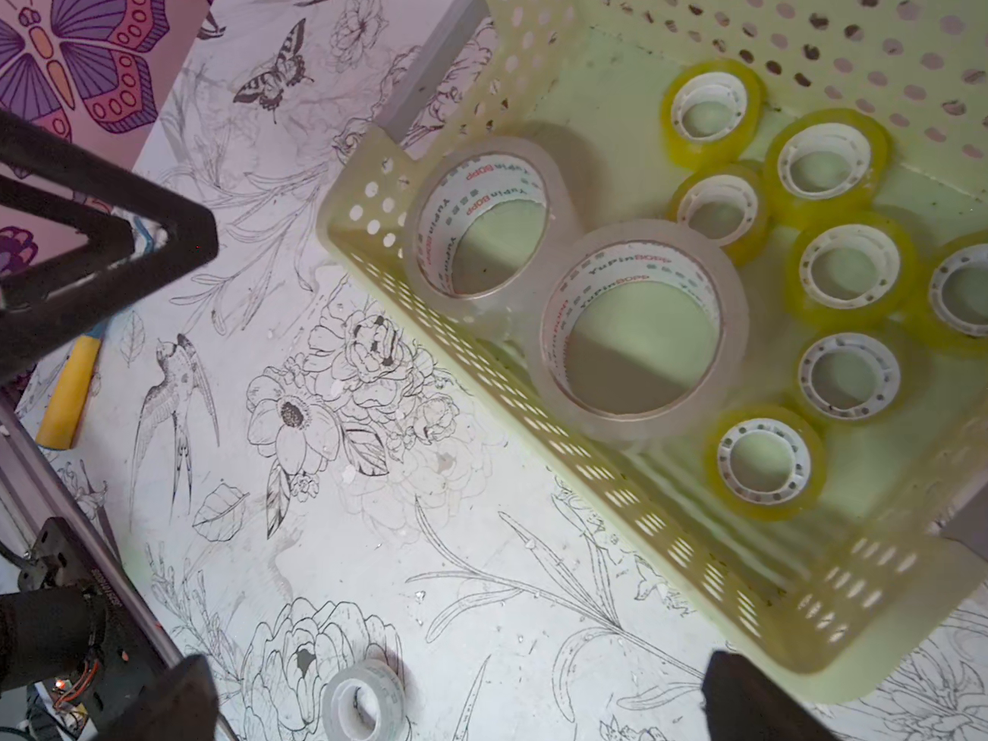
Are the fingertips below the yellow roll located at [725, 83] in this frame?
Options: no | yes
yes
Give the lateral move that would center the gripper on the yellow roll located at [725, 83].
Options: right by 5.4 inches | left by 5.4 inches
right by 5.4 inches
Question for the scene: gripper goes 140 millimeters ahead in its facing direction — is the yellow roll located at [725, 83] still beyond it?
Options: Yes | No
Yes
